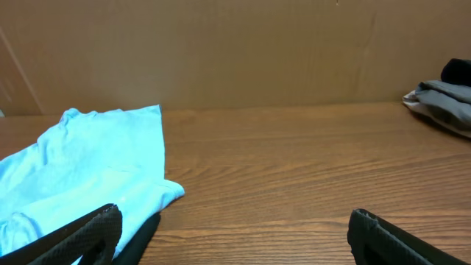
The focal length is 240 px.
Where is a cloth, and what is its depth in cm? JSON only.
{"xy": [438, 99], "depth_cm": 50.8}
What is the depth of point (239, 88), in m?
0.60
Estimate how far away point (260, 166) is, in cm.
40.7
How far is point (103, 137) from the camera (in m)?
0.47
